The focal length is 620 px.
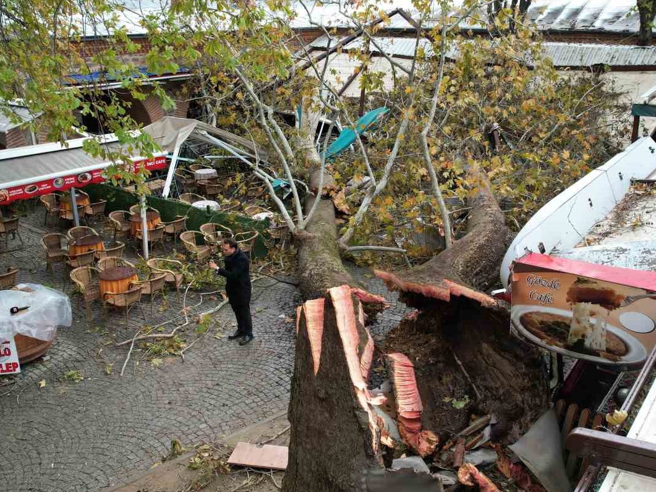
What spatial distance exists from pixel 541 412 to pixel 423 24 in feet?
19.6

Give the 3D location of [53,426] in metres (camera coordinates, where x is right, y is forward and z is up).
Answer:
(-3.10, 7.16, -2.04)

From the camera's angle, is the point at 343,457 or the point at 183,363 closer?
the point at 343,457

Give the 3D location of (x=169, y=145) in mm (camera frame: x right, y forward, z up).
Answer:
(-3262, 12918, 2078)

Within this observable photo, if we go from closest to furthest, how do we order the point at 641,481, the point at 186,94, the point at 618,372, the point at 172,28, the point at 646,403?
1. the point at 641,481
2. the point at 646,403
3. the point at 618,372
4. the point at 172,28
5. the point at 186,94

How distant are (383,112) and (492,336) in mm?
7306

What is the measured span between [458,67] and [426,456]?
5.69 metres

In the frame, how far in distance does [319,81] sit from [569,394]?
5943 millimetres

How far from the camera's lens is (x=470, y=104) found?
12921mm

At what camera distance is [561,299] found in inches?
205

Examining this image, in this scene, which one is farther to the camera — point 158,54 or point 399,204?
point 399,204

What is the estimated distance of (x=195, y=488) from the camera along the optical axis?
6.06m

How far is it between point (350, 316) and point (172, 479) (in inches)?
109

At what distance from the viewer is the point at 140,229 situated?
12.3m

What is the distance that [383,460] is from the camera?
4266 millimetres

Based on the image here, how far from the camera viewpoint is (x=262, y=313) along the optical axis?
998 cm

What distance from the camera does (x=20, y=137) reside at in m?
14.0

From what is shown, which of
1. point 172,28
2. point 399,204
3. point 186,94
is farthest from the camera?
point 186,94

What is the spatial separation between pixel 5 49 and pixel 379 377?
5923 mm

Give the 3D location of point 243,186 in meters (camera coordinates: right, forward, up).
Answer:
(-1.98, 14.73, 1.40)

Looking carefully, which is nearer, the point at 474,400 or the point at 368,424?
the point at 368,424

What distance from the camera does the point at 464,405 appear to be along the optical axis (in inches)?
258

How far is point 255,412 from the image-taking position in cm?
737
